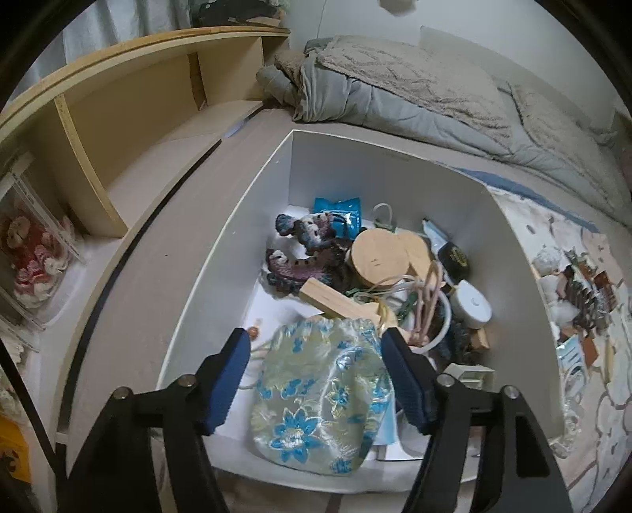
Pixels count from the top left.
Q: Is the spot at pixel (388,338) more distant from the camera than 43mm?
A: yes
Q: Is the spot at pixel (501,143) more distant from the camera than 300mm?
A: yes
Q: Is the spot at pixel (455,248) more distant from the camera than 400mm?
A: no
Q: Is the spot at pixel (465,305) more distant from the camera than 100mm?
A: yes
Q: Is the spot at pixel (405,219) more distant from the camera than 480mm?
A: no
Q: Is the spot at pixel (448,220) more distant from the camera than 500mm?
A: no
